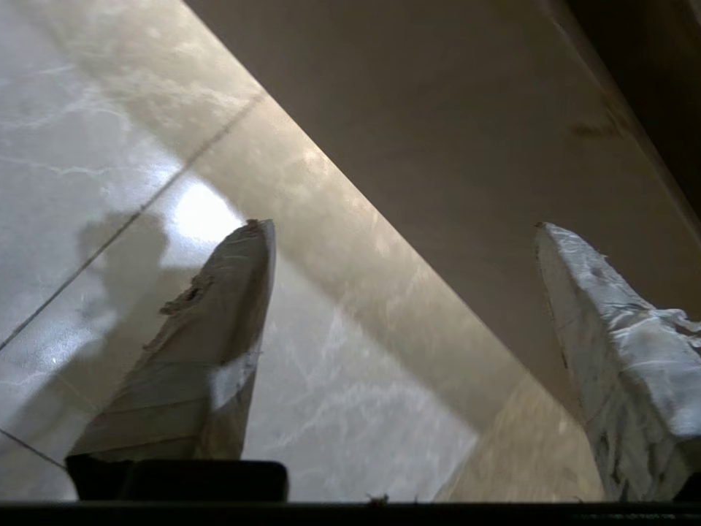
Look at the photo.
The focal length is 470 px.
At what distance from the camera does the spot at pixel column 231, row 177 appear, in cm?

It's about 56.3 centimeters away.

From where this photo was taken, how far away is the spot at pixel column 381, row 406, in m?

0.653 meters.

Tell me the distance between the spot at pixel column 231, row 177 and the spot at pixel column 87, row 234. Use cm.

I get 16.5 centimeters.

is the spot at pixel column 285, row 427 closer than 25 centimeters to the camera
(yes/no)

no

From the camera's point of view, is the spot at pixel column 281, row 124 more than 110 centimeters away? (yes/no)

no

